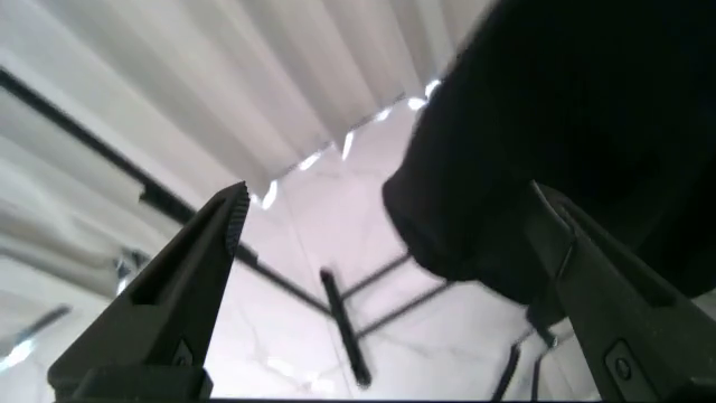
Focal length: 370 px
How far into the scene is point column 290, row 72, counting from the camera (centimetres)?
130.5cm
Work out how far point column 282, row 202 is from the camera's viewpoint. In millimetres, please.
1567mm
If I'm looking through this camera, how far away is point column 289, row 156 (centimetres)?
157.4cm
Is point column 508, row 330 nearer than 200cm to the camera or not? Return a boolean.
True
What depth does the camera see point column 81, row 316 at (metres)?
1.680m
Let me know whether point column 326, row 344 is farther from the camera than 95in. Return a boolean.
False
